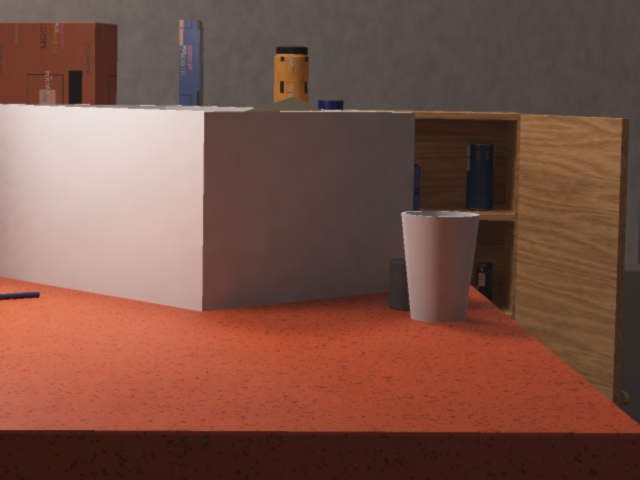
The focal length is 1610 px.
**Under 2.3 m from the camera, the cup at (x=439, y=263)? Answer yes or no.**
Yes.

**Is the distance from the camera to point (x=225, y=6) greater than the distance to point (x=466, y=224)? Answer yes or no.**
Yes.

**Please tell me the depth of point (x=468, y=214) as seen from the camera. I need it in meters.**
1.36

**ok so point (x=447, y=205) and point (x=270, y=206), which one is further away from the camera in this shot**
point (x=447, y=205)

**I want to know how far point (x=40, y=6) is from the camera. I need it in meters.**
4.82

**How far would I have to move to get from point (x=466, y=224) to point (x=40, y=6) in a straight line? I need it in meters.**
3.69

